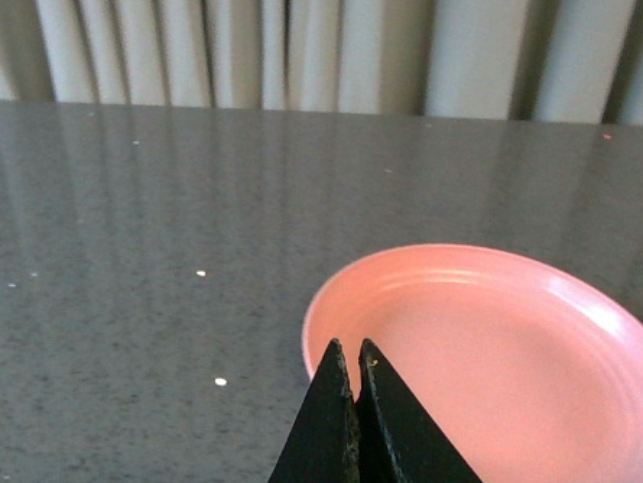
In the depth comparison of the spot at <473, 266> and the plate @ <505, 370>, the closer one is the plate @ <505, 370>.
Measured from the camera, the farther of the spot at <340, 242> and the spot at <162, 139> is the spot at <162, 139>.
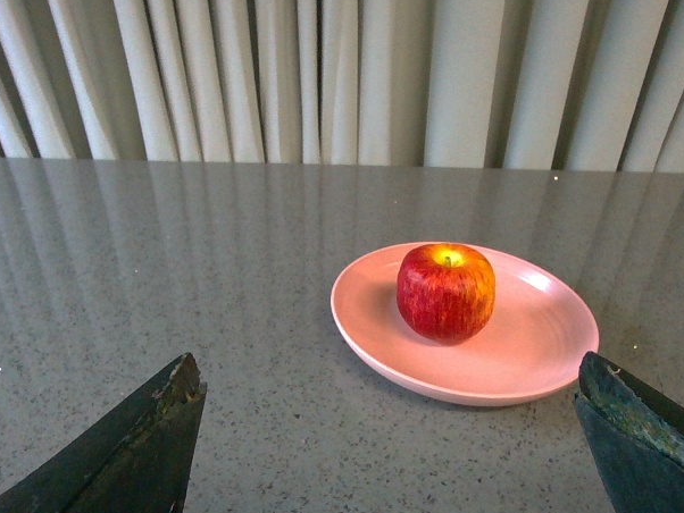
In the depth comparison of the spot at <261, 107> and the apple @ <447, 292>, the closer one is the apple @ <447, 292>.
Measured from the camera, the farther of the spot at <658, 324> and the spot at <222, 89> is the spot at <222, 89>.
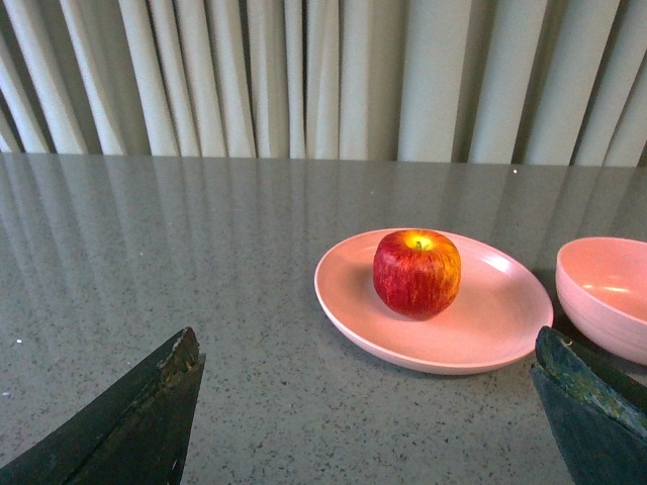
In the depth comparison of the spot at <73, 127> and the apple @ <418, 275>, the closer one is the apple @ <418, 275>.
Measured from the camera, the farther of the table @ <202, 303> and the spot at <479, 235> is the spot at <479, 235>.
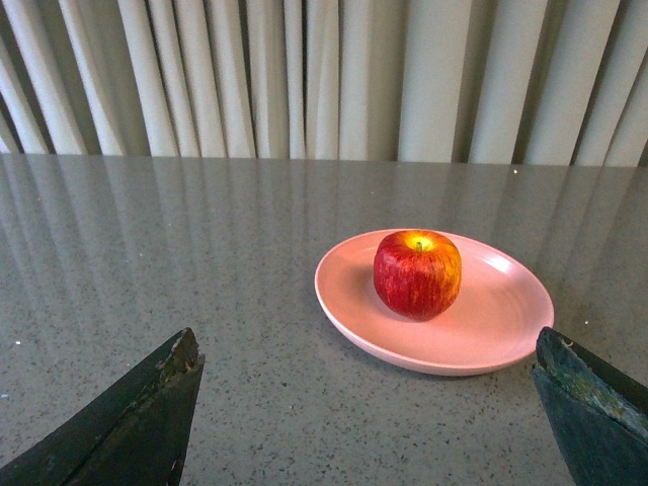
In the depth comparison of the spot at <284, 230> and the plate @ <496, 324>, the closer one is the plate @ <496, 324>.
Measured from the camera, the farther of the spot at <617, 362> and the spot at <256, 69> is the spot at <256, 69>.
